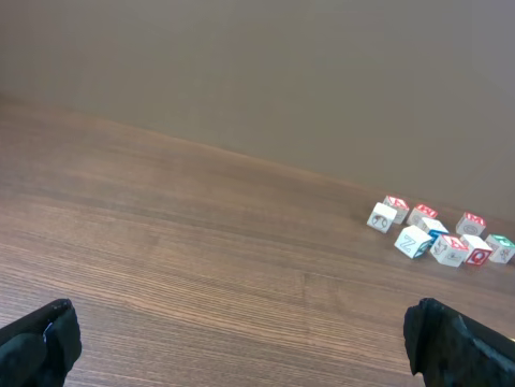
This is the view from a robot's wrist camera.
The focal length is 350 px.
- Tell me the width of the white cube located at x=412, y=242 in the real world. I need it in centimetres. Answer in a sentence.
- Measured across, the white cube located at x=412, y=242 comes to 3.7 cm.
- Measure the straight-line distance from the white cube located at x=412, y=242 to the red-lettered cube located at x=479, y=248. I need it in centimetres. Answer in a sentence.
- A straight line from the white cube located at x=412, y=242 to the red-lettered cube located at x=479, y=248 would be 10.5 cm long.
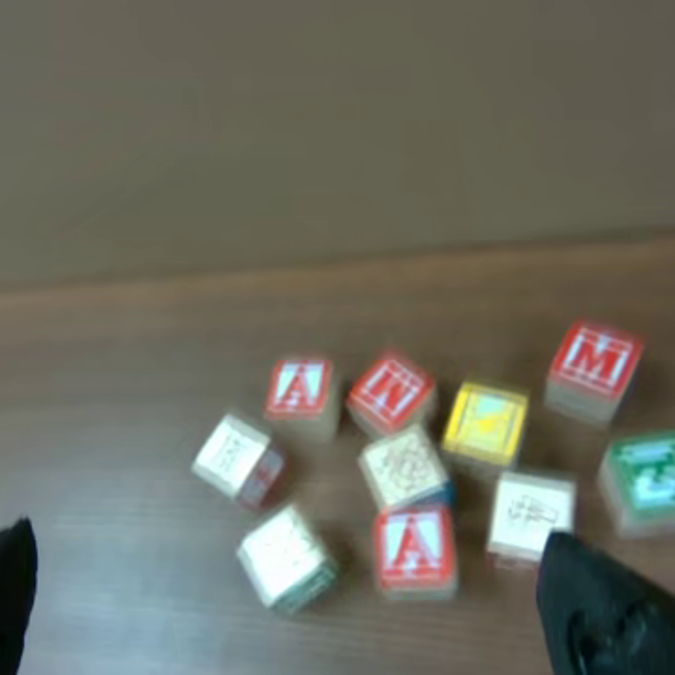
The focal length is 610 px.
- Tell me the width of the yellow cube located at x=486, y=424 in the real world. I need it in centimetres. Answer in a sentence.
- Measured across, the yellow cube located at x=486, y=424 comes to 3.0 cm.
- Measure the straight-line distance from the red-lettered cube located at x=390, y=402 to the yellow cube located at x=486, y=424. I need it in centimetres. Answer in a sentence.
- A straight line from the red-lettered cube located at x=390, y=402 to the yellow cube located at x=486, y=424 would be 4.5 cm long.
